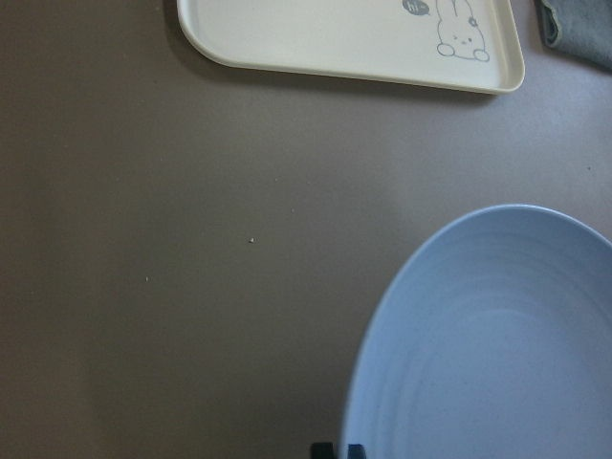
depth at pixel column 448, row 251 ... 19.7 centimeters
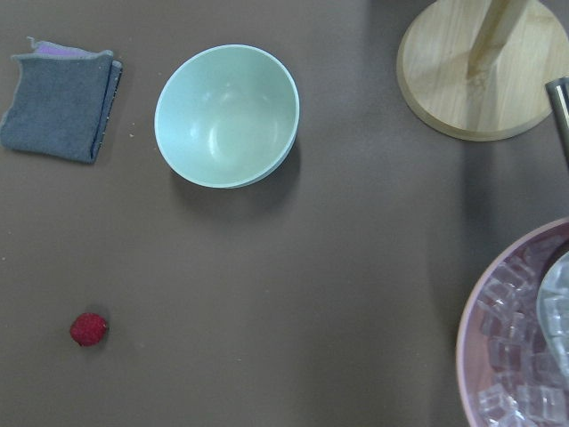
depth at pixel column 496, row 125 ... 36.4 centimeters
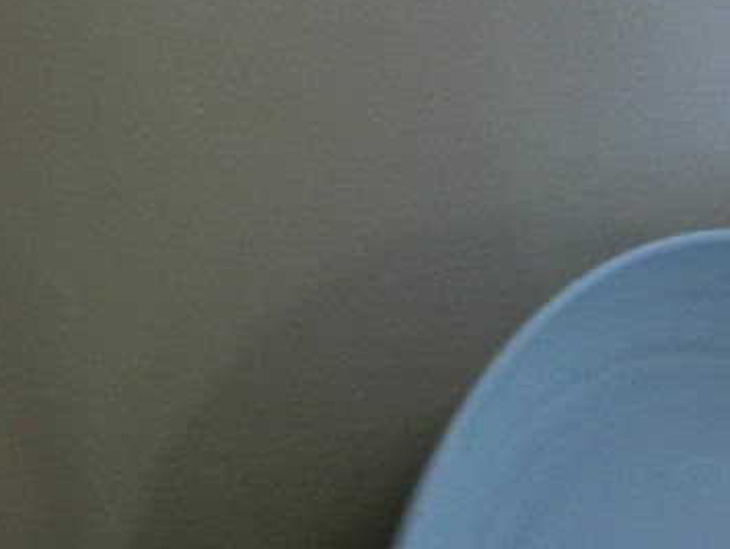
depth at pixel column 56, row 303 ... 18.4 centimeters
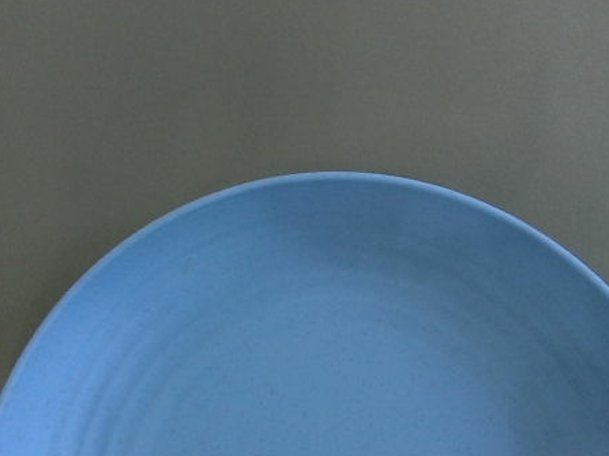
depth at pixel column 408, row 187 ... 19.9 centimeters
